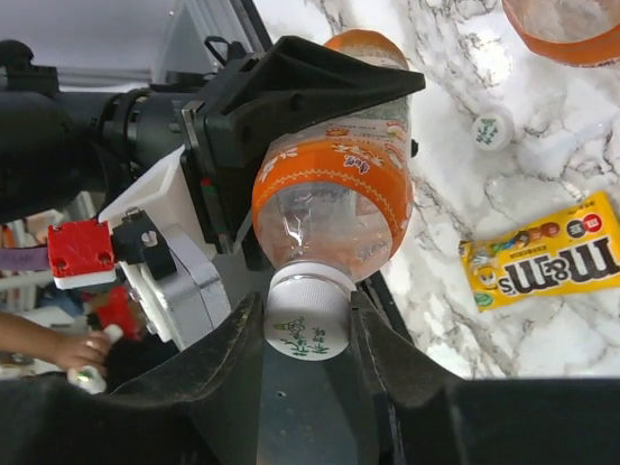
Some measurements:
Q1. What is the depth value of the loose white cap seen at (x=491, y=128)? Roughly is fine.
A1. 13 inches

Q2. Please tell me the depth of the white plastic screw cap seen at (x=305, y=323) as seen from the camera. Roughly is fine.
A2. 5 inches

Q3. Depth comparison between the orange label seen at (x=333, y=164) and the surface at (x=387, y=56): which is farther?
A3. the surface at (x=387, y=56)

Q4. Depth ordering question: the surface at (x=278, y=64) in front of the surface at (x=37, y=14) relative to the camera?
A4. yes

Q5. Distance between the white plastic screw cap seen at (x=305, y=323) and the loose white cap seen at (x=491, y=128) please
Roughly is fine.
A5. 11 inches

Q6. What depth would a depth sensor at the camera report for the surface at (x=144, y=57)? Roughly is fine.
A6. 32 inches

